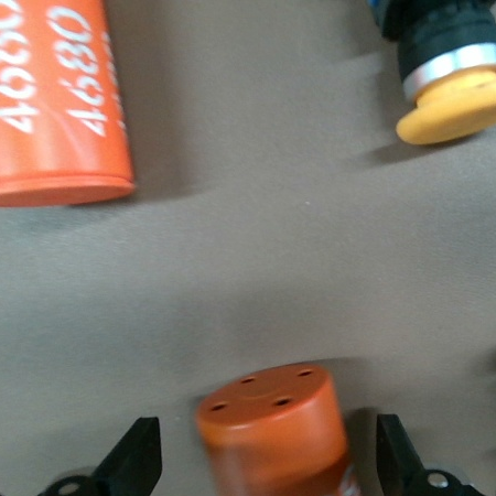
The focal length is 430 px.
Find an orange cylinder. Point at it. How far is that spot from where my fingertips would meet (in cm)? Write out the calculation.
Where the fingertips would meet: at (269, 430), depth: about 16.4 cm
Orange cylinder: at (272, 429), depth: about 12.0 cm
Forward = object depth - fingertip depth = 12.0 - 16.4 = -4.4 cm
Right of the fingertips: about 0.4 cm
Down from the fingertips: about -1.7 cm
Total distance = sqrt(forward^2 + right^2 + down^2) = sqrt((-4.4)^2 + 0.4^2 + (-1.7)^2) = 4.7 cm
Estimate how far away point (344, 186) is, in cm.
14.9
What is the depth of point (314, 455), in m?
0.12
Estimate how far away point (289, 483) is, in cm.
12.1
